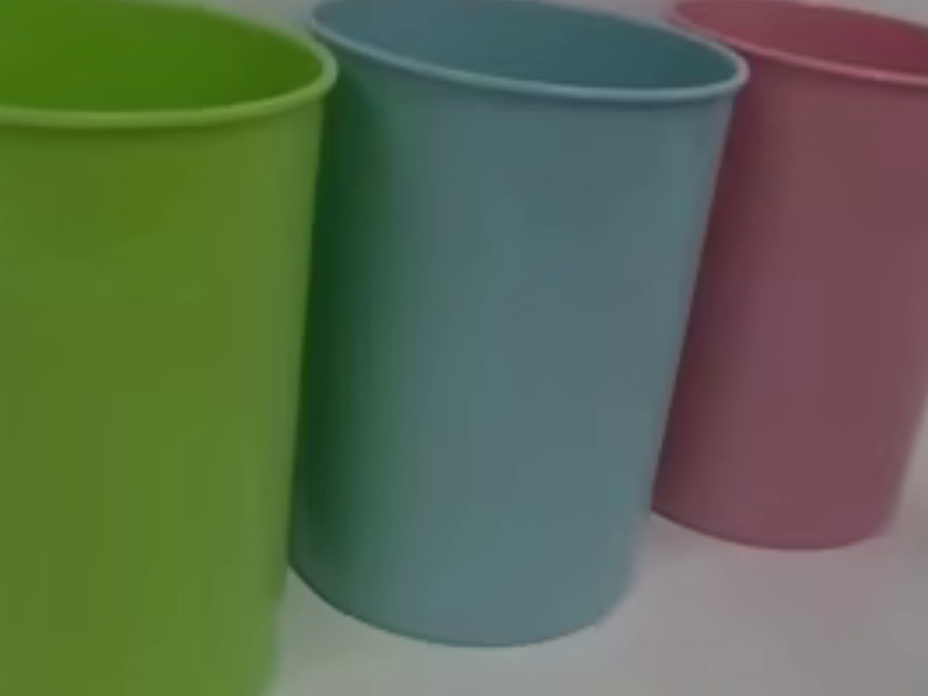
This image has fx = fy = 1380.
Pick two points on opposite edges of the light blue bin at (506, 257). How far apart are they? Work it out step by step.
Actual size ~ 26.5 cm
Opposite edges: (507, 640), (530, 0)
Size in pixels = sqrt((530 - 507)**2 + (640 - 0)**2) = 640 px
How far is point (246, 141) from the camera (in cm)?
37.4
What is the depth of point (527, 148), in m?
0.447
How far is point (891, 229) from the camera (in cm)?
57.0
